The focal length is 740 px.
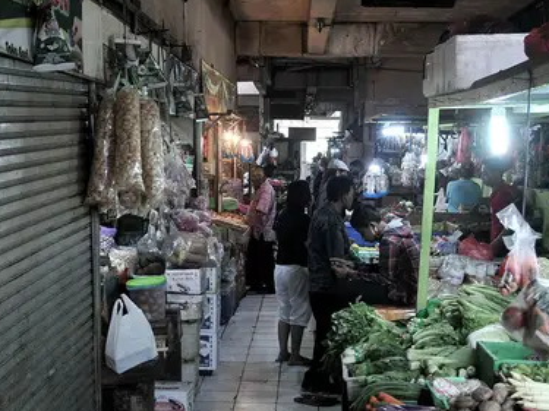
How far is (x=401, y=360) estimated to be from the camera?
5469 millimetres

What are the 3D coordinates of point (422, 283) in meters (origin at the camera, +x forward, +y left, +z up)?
(6.42, -1.29, -0.68)

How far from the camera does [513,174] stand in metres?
11.8

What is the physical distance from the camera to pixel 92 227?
5.44m

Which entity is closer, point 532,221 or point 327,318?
point 327,318

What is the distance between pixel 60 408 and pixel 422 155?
50.4ft

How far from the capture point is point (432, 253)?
31.0 ft

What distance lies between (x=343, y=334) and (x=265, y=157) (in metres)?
13.1

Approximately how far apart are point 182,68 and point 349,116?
54.2 ft

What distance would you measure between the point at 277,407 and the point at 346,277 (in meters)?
1.57

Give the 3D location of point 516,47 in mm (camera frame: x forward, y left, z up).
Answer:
(5445, -1749, 1141)

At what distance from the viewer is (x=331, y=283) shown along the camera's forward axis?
26.3 feet

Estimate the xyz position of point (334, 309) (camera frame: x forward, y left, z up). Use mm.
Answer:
(7951, -649, -1127)

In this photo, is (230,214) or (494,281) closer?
(494,281)

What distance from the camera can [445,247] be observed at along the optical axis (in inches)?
379

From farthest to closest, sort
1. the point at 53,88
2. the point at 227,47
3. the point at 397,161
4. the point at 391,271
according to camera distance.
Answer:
the point at 397,161
the point at 227,47
the point at 391,271
the point at 53,88

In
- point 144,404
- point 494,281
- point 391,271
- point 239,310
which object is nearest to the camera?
point 144,404

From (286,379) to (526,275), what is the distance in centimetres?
364

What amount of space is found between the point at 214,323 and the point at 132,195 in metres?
3.10

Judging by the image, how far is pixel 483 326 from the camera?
567 centimetres

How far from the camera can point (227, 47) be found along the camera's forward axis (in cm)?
1417

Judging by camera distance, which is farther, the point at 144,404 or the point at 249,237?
the point at 249,237

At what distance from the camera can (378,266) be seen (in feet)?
30.3
